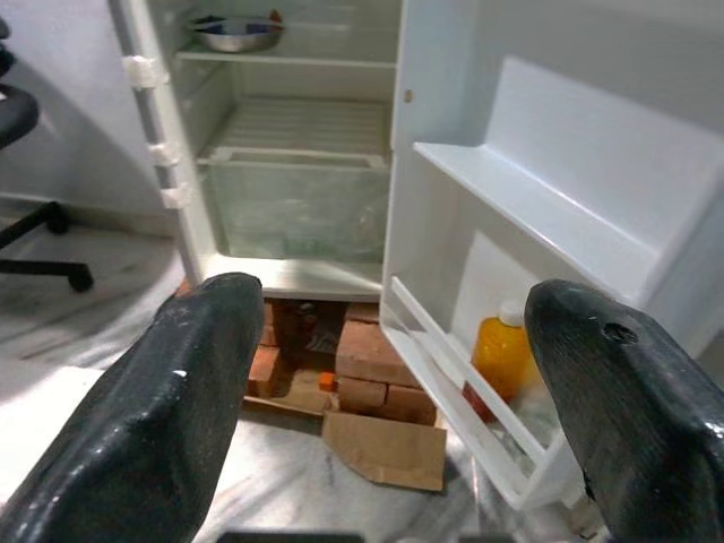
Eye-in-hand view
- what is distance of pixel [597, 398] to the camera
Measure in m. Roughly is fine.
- roughly 0.07 m
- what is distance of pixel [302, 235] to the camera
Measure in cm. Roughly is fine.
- roughly 87 cm
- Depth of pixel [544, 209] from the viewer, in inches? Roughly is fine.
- roughly 16 in
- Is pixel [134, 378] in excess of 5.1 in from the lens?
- nope
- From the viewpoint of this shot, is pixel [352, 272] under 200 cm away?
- yep
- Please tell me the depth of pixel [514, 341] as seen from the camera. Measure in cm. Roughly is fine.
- roughly 48 cm
